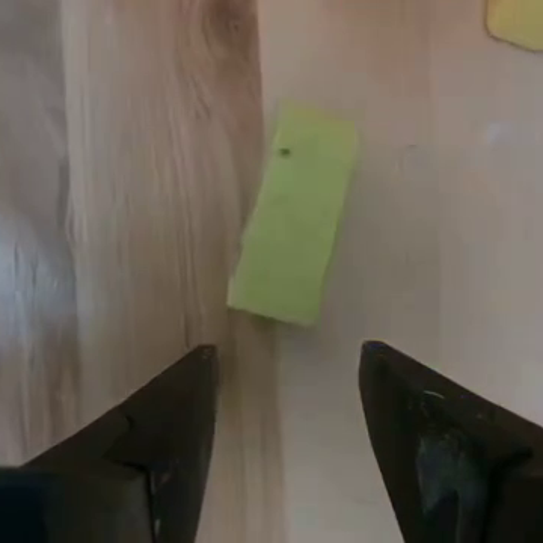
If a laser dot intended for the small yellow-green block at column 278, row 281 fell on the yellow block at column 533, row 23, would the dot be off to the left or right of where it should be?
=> right
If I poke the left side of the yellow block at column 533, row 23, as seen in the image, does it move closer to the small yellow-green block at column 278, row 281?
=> no
